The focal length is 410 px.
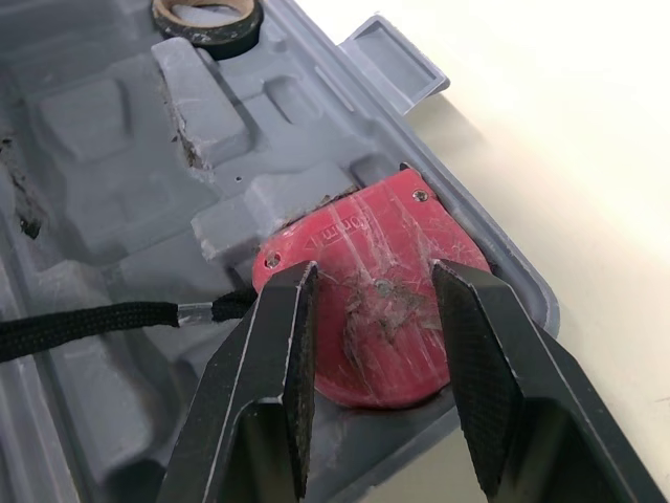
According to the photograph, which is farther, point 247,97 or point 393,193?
point 247,97

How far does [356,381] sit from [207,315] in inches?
1.60

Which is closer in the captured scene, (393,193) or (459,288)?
(459,288)

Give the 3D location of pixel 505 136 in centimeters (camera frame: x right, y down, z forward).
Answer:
(6.5, -4.4, 15.9)

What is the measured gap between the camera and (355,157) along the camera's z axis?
0.132 meters

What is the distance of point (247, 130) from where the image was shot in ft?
0.432

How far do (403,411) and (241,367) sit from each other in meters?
0.046

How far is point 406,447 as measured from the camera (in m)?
0.085

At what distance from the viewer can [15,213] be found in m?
0.108

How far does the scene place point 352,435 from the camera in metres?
0.090

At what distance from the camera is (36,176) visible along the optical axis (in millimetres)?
123

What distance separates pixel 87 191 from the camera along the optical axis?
124 millimetres

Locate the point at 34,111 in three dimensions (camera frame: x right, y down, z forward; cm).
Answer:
(-10.1, -4.6, 13.6)

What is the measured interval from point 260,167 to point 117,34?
85 millimetres

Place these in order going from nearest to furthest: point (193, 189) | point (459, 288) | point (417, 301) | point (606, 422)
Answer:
1. point (606, 422)
2. point (459, 288)
3. point (417, 301)
4. point (193, 189)

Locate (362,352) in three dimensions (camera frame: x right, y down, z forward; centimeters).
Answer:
(0.6, 2.4, 9.6)

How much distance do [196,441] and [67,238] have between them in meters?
0.088

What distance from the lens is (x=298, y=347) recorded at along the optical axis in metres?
0.065

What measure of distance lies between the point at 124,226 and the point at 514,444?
0.366 ft

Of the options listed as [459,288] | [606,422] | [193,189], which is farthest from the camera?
[193,189]

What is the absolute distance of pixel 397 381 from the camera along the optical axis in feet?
0.305

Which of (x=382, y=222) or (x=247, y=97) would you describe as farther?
(x=247, y=97)

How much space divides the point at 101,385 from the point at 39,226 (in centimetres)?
5.2
